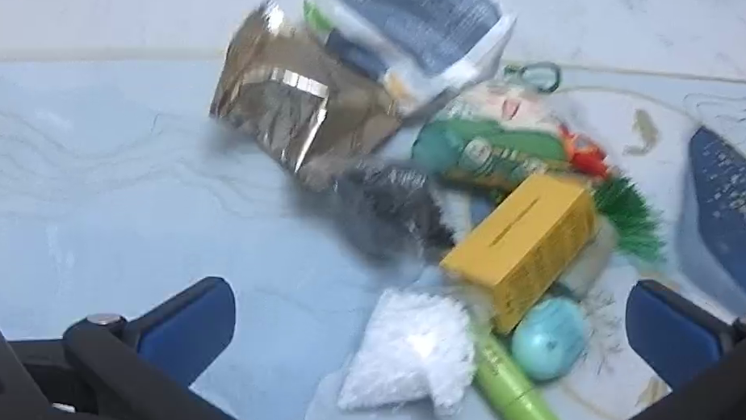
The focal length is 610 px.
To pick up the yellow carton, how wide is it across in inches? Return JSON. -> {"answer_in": 1.6}
